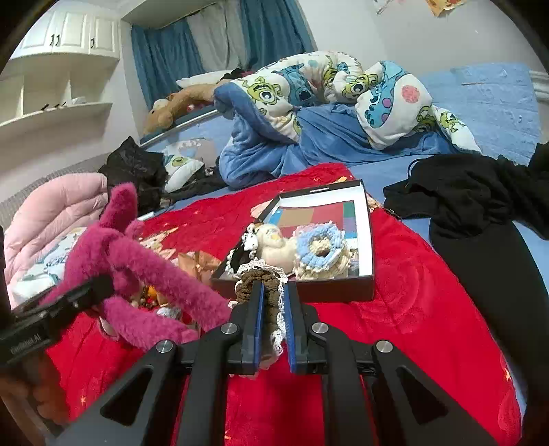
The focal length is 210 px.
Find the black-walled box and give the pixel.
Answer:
(302, 290)

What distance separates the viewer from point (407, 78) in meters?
0.54

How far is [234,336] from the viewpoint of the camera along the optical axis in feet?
0.24

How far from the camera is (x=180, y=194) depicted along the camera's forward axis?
111.9 cm

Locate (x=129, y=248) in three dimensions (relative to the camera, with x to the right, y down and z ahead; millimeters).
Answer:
(-106, 11, 129)

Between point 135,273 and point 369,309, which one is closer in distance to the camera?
point 135,273

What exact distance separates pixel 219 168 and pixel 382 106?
78.6 cm

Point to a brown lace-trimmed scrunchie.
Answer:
[269, 286]

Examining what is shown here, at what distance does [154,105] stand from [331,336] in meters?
1.89

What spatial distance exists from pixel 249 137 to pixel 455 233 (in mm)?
858

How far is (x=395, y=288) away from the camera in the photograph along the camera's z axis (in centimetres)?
20.4

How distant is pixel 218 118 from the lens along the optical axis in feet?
4.05

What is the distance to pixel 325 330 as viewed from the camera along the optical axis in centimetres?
7.5

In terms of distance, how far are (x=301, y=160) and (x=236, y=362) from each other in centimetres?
86.8

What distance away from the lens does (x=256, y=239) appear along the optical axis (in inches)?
10.84

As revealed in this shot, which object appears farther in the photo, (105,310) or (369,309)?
(369,309)

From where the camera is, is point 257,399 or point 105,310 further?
point 257,399

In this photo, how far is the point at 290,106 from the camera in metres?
0.85

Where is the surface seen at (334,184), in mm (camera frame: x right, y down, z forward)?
(141, -111, 467)
